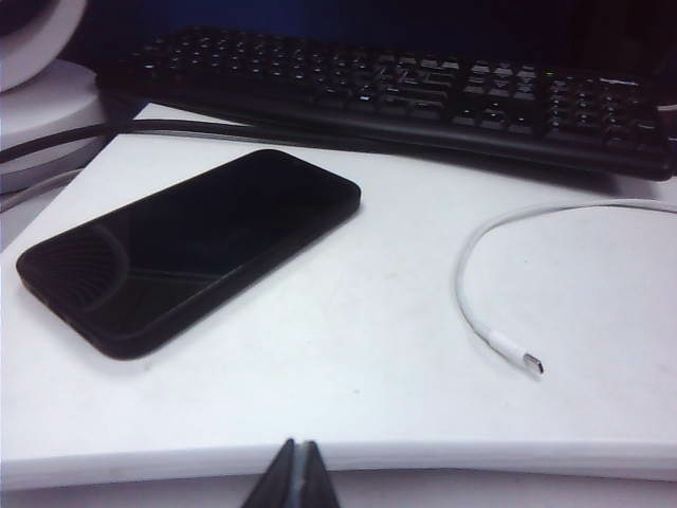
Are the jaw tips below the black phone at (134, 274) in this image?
Yes.
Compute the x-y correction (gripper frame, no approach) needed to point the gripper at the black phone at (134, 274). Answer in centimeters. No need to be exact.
left: 8; down: 3
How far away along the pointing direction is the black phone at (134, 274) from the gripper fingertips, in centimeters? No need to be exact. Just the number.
11
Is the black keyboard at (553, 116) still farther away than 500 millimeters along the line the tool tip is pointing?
No.
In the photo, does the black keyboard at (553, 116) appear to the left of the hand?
No.
